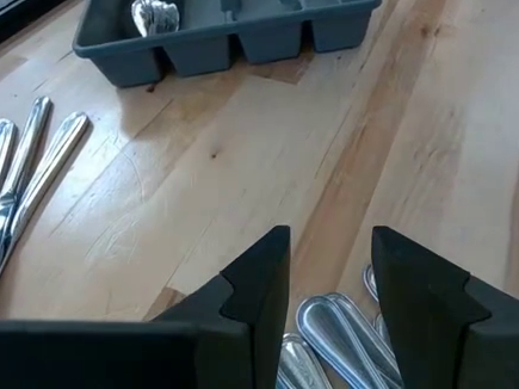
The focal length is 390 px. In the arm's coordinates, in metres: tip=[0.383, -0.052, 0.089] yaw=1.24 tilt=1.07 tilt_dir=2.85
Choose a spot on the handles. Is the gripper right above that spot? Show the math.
Handles: at (331, 329)
Going straight down, the gripper lands at: (333, 348)
Gap right in the picture: about -0.001 m
Gap up in the picture: about 0.008 m
Picture right, in the arm's axes = (cos(yaw), sin(yaw)) = (cos(1.24), sin(1.24)) = (0.325, 0.946)
Picture up, in the arm's axes = (-sin(yaw), cos(yaw)) = (-0.946, 0.325)
Move = gap right * picture right + gap up * picture up = -0.001 * (0.325, 0.946) + 0.008 * (-0.946, 0.325) = (-0.008, 0.002) m
Target = tip + move = (0.383, -0.052) + (-0.008, 0.002) = (0.375, -0.050) m
Length of the move = sqrt((-0.008)^2 + 0.002^2) = 0.008 m
Lined up (within 0.02 m)? 0.008 < 0.02, so yes
